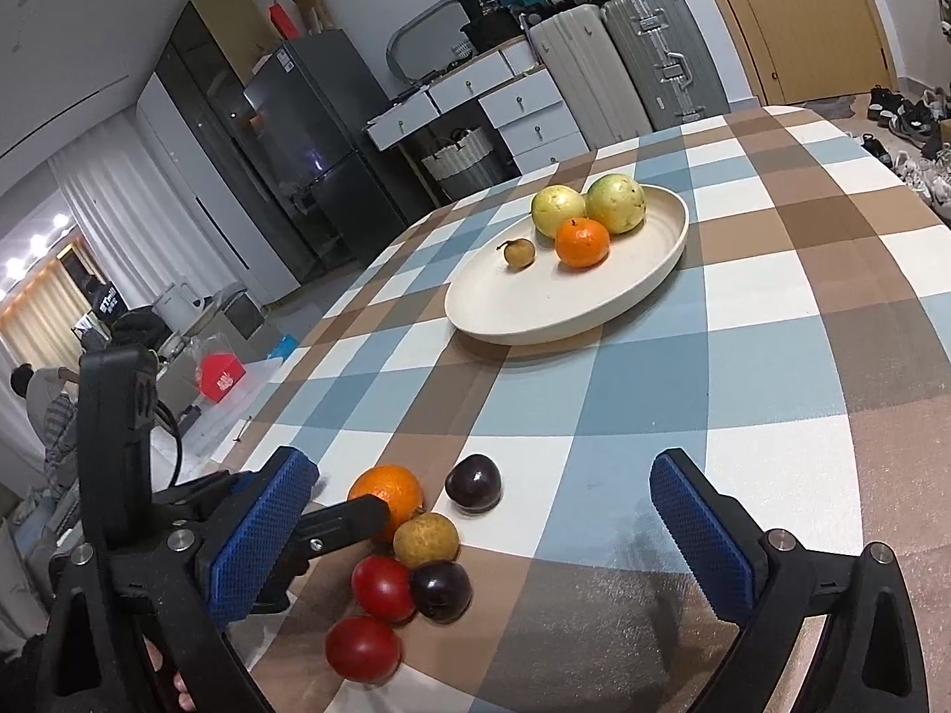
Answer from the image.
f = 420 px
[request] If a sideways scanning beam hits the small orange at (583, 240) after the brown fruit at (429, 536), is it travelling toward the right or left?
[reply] right
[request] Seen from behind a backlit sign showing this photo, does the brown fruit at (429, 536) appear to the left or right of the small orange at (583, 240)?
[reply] right
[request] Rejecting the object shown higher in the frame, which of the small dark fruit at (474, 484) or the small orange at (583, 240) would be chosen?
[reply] the small dark fruit
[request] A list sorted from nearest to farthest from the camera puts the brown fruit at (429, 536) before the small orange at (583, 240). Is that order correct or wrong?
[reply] correct
